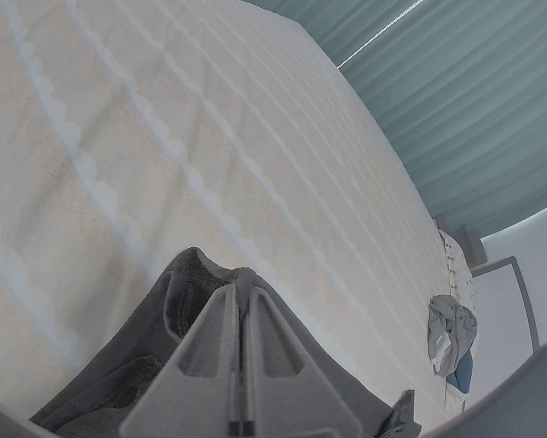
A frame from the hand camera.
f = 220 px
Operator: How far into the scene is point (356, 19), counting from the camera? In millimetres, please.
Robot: About 984 millimetres.
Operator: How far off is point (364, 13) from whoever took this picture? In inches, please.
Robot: About 37.2 inches.
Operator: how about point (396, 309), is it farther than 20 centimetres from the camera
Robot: Yes.
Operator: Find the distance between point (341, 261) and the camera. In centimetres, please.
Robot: About 32.4 centimetres.
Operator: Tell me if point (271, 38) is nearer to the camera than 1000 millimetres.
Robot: Yes.
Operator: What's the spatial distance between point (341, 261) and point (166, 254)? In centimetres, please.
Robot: About 24.7 centimetres.
